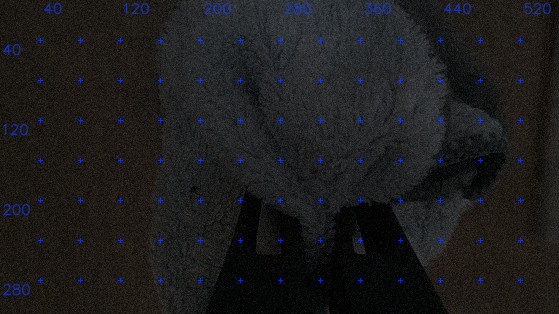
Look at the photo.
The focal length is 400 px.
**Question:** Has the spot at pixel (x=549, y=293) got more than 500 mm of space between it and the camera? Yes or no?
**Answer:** No

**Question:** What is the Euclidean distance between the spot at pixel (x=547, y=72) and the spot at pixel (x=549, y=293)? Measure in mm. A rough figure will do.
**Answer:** About 119 mm

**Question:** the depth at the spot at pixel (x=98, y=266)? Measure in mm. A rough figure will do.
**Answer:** About 199 mm

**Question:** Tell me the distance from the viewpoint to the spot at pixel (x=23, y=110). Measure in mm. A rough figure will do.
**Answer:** About 175 mm

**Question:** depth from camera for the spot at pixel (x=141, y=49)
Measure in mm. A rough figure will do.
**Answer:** About 170 mm

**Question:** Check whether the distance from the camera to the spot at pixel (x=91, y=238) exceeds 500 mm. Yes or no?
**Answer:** No

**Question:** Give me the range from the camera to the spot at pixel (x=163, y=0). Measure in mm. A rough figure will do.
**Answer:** About 165 mm

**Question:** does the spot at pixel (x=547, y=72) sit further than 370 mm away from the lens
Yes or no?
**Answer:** No

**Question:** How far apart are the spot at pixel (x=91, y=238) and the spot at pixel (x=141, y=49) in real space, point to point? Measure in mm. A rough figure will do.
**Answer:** About 95 mm

